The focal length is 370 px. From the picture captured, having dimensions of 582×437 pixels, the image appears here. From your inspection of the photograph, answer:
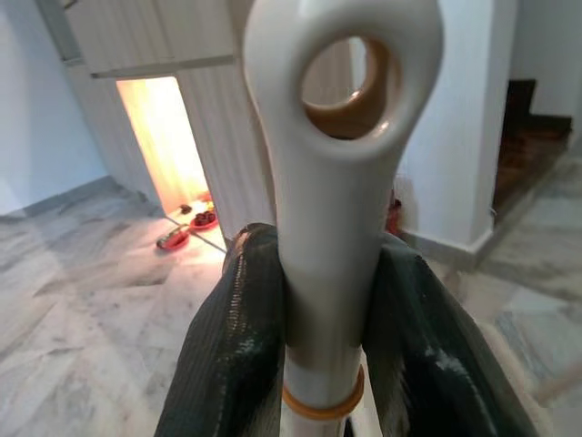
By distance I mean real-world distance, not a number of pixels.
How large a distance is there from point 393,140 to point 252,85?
2.5 centimetres

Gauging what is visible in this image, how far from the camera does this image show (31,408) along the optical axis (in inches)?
39.09

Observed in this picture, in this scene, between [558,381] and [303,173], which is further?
[558,381]

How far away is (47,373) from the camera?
3.572ft

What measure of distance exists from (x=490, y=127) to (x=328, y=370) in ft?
3.55

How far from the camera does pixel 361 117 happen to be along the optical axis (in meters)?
0.07

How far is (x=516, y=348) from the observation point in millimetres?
922

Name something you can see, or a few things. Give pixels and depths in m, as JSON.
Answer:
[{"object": "broom handle", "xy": [336, 182], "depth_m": 0.060}]

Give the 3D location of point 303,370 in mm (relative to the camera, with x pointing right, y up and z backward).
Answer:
(2, -37, -89)

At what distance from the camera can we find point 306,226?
0.07 m

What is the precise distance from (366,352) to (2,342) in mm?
1589

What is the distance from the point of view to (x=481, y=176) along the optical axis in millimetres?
1049

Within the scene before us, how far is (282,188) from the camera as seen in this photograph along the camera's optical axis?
0.07 m

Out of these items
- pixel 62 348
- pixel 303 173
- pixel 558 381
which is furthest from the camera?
pixel 62 348

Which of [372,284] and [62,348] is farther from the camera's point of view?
[62,348]

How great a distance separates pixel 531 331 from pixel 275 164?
1.12 meters

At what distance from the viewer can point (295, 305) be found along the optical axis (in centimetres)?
7.6

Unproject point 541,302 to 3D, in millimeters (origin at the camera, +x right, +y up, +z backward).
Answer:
(685, -239, -1029)
